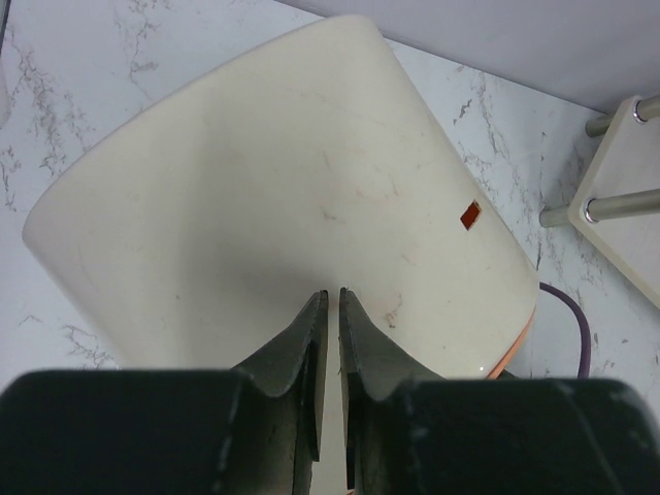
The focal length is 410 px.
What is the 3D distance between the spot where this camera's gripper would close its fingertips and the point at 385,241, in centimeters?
3.6

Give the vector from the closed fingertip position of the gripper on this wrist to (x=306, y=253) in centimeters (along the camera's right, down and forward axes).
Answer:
(-1.0, -1.7, 1.4)

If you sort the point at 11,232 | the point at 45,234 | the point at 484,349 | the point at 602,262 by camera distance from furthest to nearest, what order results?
the point at 602,262
the point at 11,232
the point at 484,349
the point at 45,234

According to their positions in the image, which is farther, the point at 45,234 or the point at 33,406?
the point at 45,234

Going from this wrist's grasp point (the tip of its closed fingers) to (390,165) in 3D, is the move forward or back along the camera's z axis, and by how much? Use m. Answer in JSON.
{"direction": "forward", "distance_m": 0.022}

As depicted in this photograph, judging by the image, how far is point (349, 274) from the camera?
0.540ft

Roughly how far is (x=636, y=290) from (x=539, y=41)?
1.244ft

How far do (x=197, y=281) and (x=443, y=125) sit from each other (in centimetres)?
40.1

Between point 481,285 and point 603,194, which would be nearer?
point 481,285

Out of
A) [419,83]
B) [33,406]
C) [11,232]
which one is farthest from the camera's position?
[419,83]

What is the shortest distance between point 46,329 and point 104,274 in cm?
24.4

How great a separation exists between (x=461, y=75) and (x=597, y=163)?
7.57 inches

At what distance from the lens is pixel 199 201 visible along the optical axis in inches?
6.08

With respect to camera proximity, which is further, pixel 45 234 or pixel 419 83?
pixel 419 83

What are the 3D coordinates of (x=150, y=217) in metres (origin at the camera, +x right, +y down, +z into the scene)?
(-0.069, -0.012, 0.150)

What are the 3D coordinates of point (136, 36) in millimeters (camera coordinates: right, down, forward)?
(-182, -195, 366)

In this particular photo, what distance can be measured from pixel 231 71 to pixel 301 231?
6.8 cm

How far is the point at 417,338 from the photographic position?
167mm

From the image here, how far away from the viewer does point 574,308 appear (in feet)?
1.740

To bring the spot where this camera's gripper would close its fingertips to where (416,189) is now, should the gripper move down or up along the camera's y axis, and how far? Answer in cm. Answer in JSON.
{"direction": "up", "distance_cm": 4.5}

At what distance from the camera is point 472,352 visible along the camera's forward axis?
0.171m

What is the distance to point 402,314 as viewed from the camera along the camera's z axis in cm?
16.7

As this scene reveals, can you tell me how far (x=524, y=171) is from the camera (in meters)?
0.513

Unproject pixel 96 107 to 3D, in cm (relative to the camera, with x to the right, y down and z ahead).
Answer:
(-21.1, -12.5, 35.2)

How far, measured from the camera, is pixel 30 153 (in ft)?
1.093

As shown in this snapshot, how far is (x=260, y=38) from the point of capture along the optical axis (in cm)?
40.5

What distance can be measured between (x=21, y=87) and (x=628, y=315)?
75.2 centimetres
